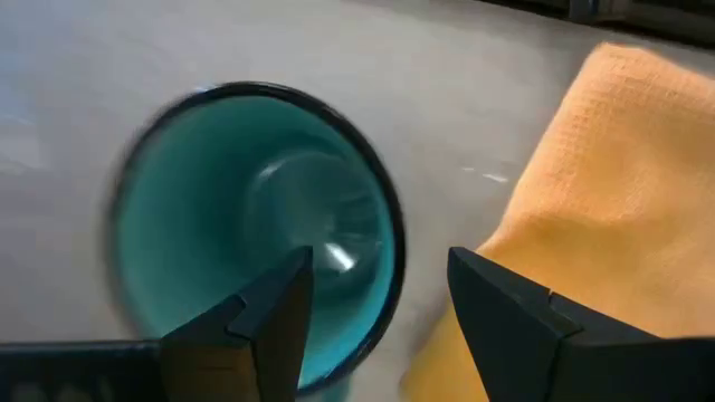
Operator: Where along the depth axis is the surface at column 505, row 364, counting from the camera? In m, please. Round it.
Robot: 0.08 m
Operator: From the camera, how far is the teal mug at column 257, row 223? In m, please. Round it.
Robot: 0.21 m
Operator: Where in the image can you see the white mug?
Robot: I'd need a view that shows the white mug, and this one doesn't.
